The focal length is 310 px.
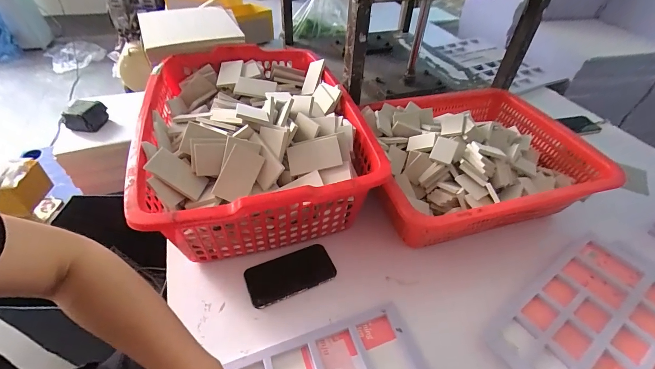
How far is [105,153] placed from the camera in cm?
135.0

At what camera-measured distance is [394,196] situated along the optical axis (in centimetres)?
49.0

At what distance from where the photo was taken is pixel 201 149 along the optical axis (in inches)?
19.89

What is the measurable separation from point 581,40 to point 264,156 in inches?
59.22

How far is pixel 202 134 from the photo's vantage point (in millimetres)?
508

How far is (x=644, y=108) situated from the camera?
125.0 centimetres

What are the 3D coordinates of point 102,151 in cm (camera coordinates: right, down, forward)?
(-97.1, -14.3, 134.7)

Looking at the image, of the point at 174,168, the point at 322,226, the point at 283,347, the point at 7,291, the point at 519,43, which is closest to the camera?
the point at 7,291

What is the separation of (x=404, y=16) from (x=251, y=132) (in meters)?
0.95

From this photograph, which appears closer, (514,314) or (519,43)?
(514,314)

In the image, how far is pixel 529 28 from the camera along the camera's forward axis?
75.2 cm

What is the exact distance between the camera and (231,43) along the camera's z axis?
2.558ft

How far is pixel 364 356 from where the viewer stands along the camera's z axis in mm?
458

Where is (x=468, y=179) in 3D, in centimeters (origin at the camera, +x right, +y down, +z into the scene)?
(24.9, -0.8, 55.3)

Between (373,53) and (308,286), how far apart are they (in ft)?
2.87

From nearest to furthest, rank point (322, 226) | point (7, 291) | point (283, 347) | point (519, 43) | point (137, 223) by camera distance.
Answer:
point (7, 291)
point (137, 223)
point (283, 347)
point (322, 226)
point (519, 43)

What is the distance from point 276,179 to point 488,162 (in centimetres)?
37.1

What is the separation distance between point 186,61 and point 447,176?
67.0cm

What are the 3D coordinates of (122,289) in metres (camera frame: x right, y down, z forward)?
(-0.219, 0.112, 0.333)

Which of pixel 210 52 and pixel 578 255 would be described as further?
pixel 210 52

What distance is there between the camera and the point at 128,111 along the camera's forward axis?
4.840 ft

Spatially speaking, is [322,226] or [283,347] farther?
[322,226]

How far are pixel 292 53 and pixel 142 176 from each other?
1.724 feet
